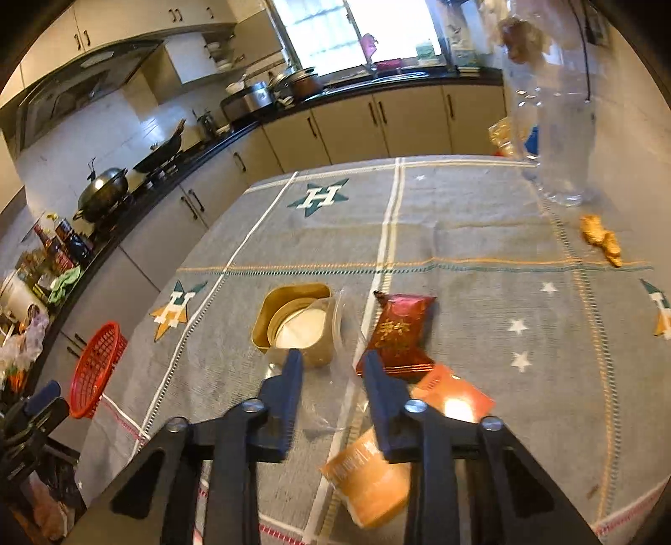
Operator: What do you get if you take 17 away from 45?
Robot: Taking 17 away from 45 leaves 28.
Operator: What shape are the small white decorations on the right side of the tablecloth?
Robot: They are star-shaped.
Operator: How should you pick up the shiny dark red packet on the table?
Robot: Grip it gently by an edge so that you don't crush what's inside or tear the wrapper.
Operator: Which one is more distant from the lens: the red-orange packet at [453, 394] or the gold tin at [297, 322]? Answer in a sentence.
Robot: That's the gold tin.
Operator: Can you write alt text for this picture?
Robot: A black two-fingered gripper reaches over a grey tablecloth with packets and a small gold container on it, in a kitchen with cream cabinets.
